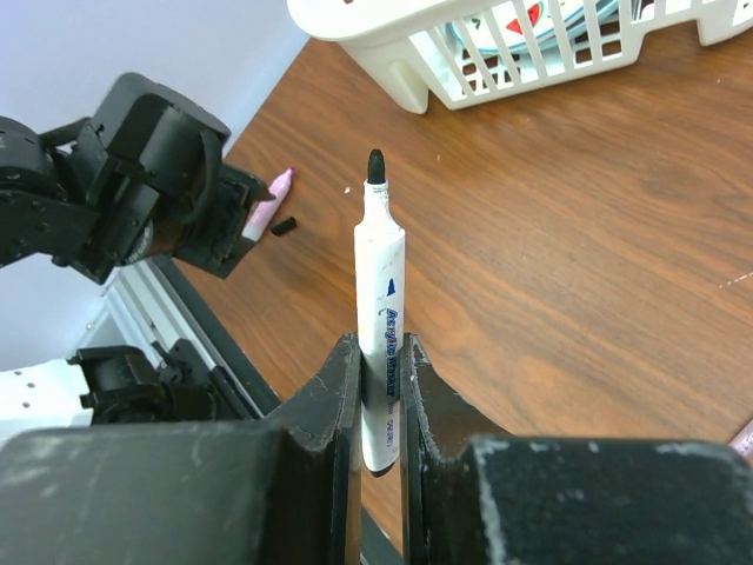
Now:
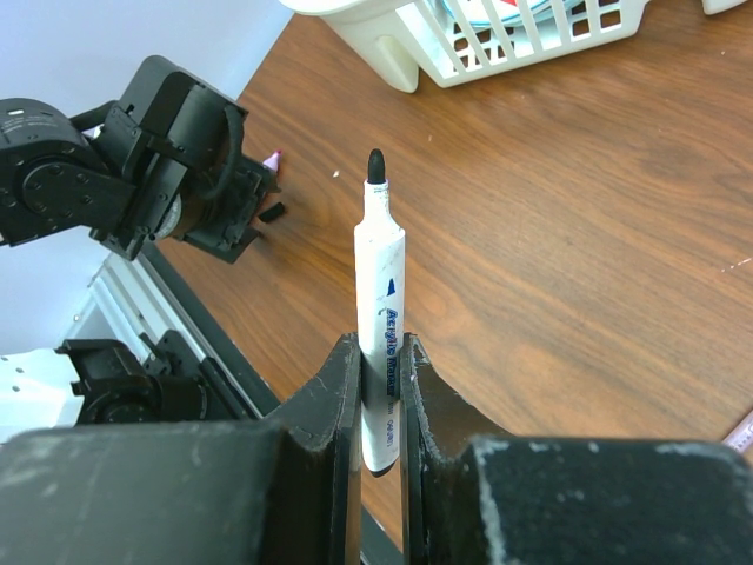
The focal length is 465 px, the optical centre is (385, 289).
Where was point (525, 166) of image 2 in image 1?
[530, 185]
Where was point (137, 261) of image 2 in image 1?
[150, 272]
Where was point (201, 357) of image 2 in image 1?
[211, 366]
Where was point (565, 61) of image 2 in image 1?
[568, 87]
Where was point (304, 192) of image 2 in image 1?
[315, 207]
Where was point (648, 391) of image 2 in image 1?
[649, 403]
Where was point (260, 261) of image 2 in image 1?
[270, 273]
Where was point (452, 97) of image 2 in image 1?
[460, 118]
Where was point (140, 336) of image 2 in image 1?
[152, 344]
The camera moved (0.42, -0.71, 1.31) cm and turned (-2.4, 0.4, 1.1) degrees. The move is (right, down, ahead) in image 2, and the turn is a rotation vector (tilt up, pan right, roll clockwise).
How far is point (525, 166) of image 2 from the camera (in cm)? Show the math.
Same point in image 1: (530, 185)
Lens distortion: small
Without the rotation = (530, 185) rotated by (2.4, -0.4, -1.1) degrees = (526, 162)
Parallax in y = 162 - 166 = -4 px, too small to triangulate
Depth by eye: about 39.7 cm
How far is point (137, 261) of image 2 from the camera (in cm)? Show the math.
Same point in image 1: (150, 272)
Lens distortion: small
Without the rotation = (150, 272) rotated by (2.4, -0.4, -1.1) degrees = (145, 257)
Parallax in x = 145 - 137 = 8 px, too small to triangulate
Depth by eye: about 62.7 cm
